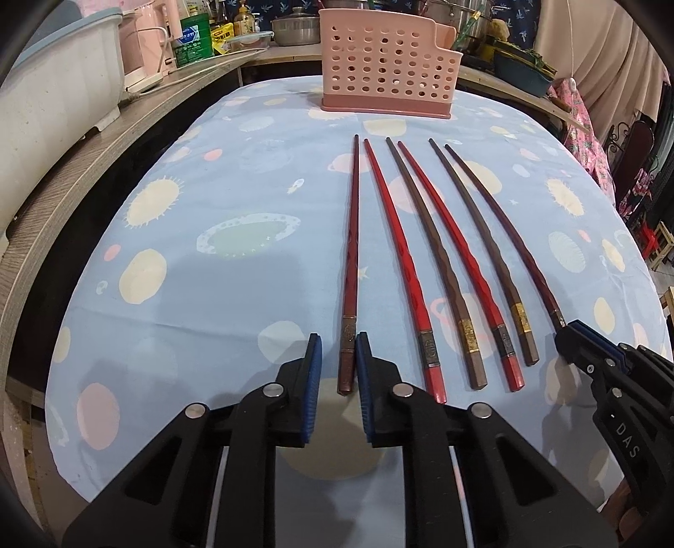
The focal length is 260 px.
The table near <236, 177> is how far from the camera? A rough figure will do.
approximately 8 in
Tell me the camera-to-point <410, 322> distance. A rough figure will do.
approximately 5 in
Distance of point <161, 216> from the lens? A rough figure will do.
approximately 7 in
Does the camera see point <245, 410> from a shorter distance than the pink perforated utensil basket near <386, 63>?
yes
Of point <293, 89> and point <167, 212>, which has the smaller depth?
point <167, 212>
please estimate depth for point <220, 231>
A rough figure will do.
approximately 7 in
